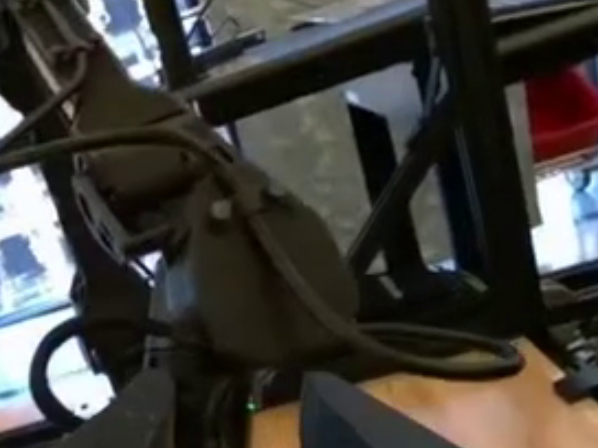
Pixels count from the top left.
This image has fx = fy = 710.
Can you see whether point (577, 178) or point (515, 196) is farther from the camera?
point (577, 178)

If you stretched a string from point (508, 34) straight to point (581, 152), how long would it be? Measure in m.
1.925 meters

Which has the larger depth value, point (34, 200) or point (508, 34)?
point (34, 200)

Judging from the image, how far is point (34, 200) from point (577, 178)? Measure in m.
2.340 meters

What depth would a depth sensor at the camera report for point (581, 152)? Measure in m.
2.875 meters

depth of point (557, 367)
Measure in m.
0.648 meters

